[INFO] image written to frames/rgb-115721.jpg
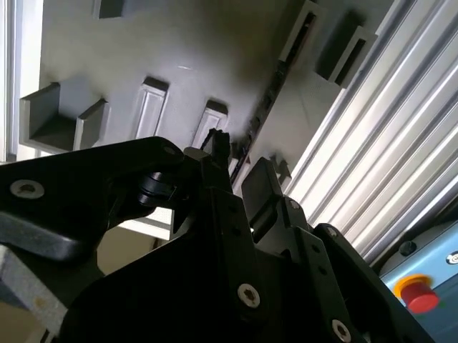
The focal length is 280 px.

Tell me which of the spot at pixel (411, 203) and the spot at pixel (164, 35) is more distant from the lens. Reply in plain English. My answer is the spot at pixel (411, 203).
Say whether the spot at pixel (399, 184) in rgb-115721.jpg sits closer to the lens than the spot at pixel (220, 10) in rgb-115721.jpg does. no
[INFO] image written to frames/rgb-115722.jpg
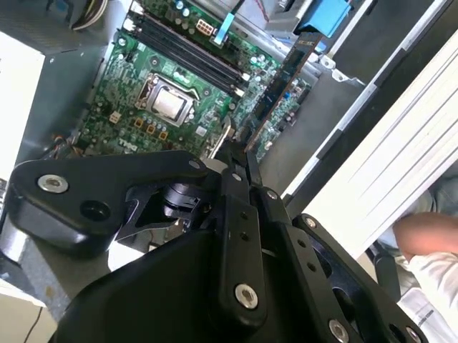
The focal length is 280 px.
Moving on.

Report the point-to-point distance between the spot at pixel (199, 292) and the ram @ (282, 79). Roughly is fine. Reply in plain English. About 13 centimetres, straight-line.
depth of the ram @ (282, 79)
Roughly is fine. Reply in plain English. Approximately 16 centimetres.
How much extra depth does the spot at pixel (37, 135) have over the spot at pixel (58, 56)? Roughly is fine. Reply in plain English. Looks like 4 centimetres.
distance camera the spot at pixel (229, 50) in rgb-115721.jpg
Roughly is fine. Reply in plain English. I'd say 19 centimetres.
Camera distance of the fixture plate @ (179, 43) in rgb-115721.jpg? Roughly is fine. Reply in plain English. Its depth is about 19 centimetres.
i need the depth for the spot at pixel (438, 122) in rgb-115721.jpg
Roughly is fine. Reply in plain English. 23 centimetres from the camera.
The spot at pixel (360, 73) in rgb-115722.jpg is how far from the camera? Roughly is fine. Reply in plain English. The camera is 24 centimetres from the spot at pixel (360, 73) in rgb-115722.jpg.
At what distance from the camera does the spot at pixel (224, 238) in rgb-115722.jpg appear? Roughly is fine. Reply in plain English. Depth: 8 centimetres.
